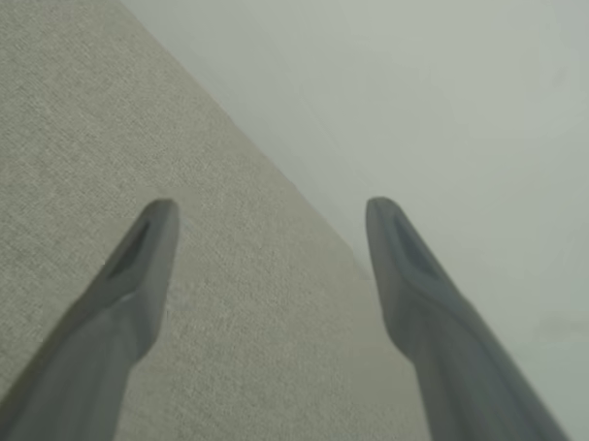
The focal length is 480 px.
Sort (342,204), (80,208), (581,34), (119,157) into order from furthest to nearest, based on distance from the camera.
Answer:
(342,204)
(581,34)
(119,157)
(80,208)

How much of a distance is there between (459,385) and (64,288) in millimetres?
198

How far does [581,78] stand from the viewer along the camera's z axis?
23.20 inches

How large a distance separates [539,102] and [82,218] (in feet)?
1.94

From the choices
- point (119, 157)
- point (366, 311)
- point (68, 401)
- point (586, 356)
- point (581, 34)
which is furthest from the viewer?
point (586, 356)

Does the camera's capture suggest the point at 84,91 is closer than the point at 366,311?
Yes

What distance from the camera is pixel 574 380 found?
933 mm

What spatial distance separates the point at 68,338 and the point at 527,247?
791 mm

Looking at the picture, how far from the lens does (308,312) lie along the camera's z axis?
371 mm

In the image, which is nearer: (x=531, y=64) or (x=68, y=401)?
(x=68, y=401)

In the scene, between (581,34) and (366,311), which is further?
(581,34)

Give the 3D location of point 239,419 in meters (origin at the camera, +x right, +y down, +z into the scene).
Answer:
(-0.030, 0.108, 0.264)

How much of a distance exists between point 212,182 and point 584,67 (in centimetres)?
51.3

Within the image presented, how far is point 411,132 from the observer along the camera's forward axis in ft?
2.14

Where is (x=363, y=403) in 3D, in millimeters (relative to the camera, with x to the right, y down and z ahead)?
(52, 139, 371)

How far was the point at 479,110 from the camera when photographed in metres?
0.62

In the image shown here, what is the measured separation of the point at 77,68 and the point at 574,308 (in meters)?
0.85

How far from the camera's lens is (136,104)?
0.33 meters

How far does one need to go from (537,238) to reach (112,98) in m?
0.67

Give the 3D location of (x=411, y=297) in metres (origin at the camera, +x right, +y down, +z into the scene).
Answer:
(0.019, 0.012, 0.079)

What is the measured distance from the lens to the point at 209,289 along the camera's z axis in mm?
292

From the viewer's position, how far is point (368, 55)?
1.947ft

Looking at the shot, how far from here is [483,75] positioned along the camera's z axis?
1.954ft
